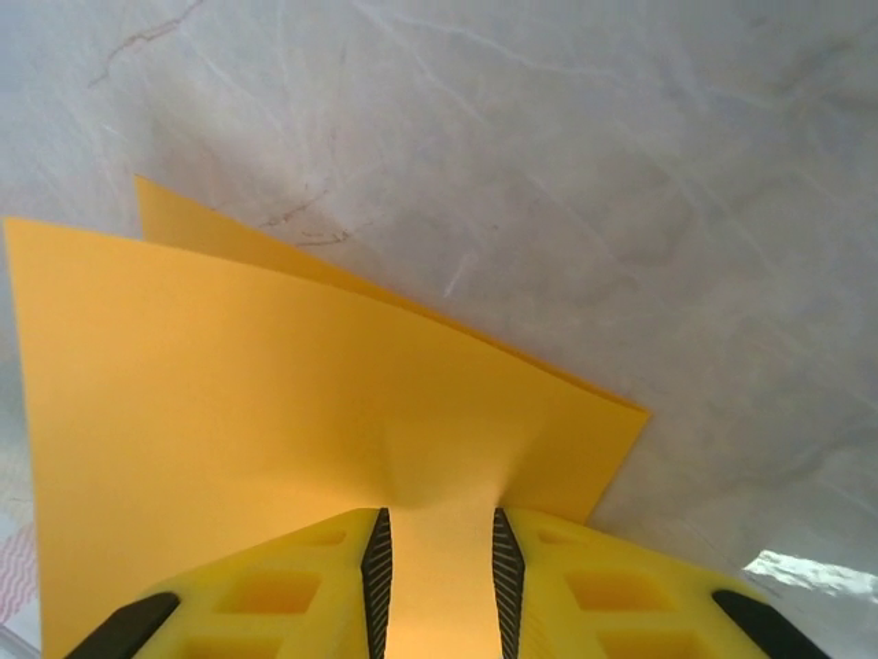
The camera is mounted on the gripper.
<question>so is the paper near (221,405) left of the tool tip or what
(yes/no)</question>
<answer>yes</answer>
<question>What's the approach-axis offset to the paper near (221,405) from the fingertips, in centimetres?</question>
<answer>2.7 cm</answer>
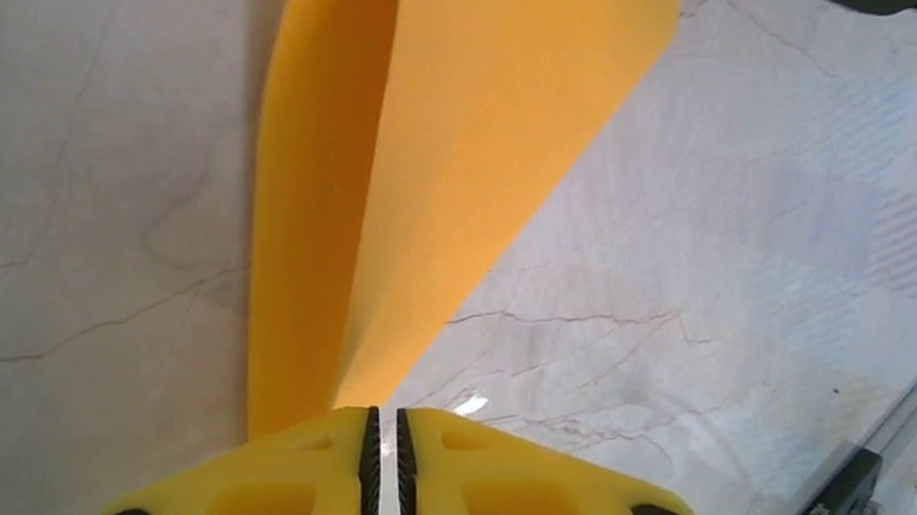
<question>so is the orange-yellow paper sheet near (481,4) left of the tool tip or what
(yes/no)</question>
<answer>no</answer>
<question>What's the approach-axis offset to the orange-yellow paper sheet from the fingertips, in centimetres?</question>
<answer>3.9 cm</answer>
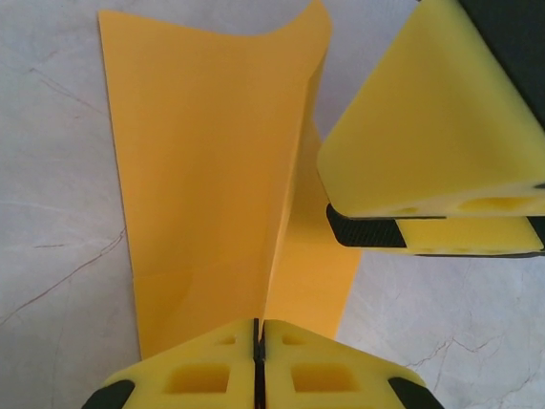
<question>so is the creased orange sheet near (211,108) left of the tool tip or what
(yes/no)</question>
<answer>yes</answer>
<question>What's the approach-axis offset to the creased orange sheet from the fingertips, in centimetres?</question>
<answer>7.9 cm</answer>
